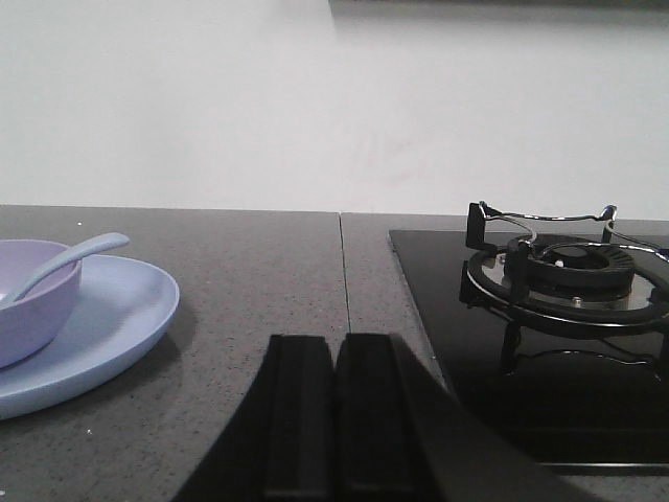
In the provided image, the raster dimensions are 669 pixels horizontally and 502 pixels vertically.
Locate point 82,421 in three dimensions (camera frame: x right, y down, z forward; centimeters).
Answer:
(-13.8, 10.4, 28.7)

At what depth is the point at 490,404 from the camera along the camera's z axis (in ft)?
0.99

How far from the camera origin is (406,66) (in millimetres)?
666

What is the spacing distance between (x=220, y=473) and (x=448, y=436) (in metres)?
0.03

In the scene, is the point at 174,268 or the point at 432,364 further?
the point at 174,268

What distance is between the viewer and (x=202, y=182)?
0.71m

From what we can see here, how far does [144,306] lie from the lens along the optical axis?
40.1cm

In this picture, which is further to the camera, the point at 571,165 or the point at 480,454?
the point at 571,165

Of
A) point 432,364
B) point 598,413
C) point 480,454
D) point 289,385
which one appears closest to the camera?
point 480,454

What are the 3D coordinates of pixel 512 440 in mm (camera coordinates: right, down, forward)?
(94, 109, 272)

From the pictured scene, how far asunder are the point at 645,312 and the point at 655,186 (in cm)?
40.1

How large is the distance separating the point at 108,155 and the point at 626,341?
635 mm

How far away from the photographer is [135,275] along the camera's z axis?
442 mm

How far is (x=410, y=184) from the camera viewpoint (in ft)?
2.35

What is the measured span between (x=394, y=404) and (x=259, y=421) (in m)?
0.02

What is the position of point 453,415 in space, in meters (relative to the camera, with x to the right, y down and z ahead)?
(0.019, 0.029, 0.081)

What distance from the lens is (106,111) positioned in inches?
26.90

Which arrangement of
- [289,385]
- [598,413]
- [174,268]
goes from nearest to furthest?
1. [289,385]
2. [598,413]
3. [174,268]

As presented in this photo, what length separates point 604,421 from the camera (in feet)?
0.94

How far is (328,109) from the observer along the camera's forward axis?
2.238ft

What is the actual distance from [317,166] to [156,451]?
0.49 meters

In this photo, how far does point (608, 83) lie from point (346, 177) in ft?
1.19

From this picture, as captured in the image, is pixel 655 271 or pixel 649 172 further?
pixel 649 172
